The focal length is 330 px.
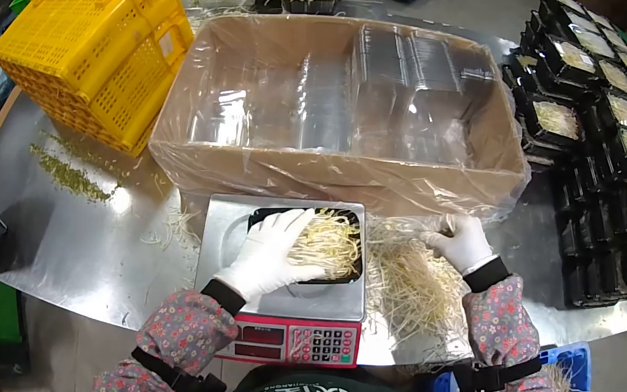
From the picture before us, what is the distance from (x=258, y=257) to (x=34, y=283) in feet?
2.255

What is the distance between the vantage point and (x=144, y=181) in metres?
0.740

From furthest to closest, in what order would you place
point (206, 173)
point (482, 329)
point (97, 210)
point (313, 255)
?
point (97, 210)
point (206, 173)
point (313, 255)
point (482, 329)

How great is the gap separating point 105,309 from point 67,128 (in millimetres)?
591

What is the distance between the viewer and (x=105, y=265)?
2.129 feet

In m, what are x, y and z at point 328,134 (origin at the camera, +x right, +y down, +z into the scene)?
(0.036, -0.146, 0.778)

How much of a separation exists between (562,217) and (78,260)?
125.1 centimetres

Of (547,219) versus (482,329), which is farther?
(547,219)

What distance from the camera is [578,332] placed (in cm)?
59.5

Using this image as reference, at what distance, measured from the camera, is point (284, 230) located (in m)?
0.495

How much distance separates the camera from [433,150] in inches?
30.21

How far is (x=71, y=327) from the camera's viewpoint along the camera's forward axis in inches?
48.90

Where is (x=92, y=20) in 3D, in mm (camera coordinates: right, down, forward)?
(-452, -360, 494)

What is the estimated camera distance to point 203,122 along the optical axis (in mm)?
780

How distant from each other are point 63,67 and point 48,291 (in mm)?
541

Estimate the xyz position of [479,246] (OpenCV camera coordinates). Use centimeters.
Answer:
(22.5, 6.8, 40.3)

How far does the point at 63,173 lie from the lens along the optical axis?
74.4cm

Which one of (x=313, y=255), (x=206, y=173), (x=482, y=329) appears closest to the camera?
(x=482, y=329)

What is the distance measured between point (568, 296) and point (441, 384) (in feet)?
1.383

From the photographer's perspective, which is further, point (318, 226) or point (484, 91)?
point (484, 91)

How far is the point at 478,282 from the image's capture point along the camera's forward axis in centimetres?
40.1

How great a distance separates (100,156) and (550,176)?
4.153 ft
